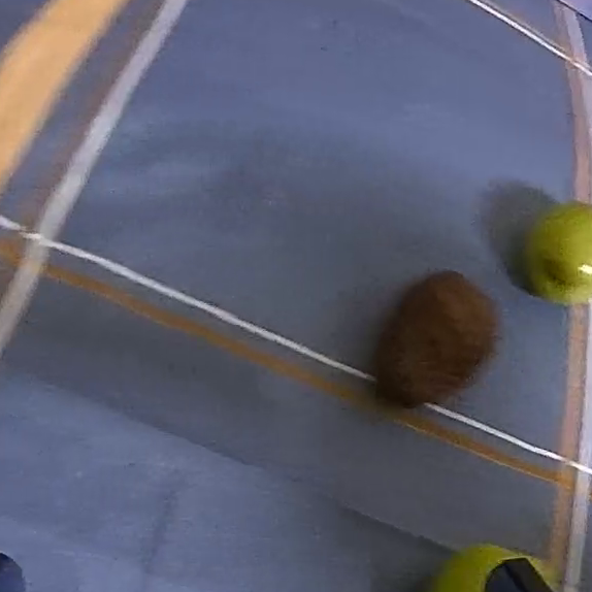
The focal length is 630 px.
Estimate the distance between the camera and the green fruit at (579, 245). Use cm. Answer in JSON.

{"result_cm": 19.7}

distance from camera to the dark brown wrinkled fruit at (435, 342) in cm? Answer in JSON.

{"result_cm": 17.7}

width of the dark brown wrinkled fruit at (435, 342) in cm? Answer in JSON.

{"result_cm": 3.1}

